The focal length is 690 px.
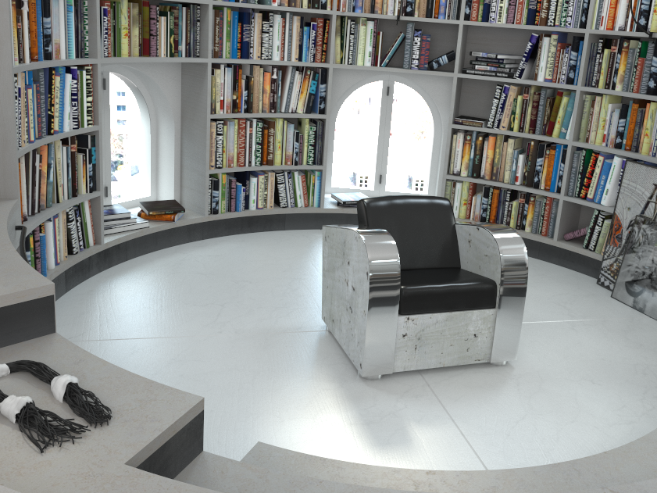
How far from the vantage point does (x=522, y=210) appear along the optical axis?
513cm

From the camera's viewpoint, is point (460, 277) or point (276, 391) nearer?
point (276, 391)

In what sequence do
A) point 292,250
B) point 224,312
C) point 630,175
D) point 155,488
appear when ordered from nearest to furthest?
point 155,488
point 224,312
point 630,175
point 292,250

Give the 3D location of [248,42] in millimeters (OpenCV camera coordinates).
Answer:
(-570, -1444, 4856)

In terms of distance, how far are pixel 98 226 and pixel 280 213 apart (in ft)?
4.91

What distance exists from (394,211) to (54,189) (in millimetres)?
1856

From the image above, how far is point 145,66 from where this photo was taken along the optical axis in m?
4.71

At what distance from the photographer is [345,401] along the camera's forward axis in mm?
3036

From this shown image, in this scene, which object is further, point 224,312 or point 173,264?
point 173,264

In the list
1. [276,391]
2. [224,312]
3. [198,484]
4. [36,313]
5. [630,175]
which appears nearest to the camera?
[198,484]

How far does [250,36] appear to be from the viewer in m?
4.87

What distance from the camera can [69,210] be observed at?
12.9ft

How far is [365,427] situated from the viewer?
9.35 feet

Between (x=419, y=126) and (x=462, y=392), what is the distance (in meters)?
29.0

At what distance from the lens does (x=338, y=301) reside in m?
3.46

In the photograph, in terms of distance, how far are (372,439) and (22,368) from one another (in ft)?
4.39

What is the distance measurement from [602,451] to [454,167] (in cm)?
286

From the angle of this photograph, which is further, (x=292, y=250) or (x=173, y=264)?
(x=292, y=250)

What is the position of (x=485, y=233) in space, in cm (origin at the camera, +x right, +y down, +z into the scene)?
(77, -6, 337)

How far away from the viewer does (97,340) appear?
345 cm

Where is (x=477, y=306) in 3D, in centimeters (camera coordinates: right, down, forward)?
(71, 28, 327)

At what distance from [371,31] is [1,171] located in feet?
9.53

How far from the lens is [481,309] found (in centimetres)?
328
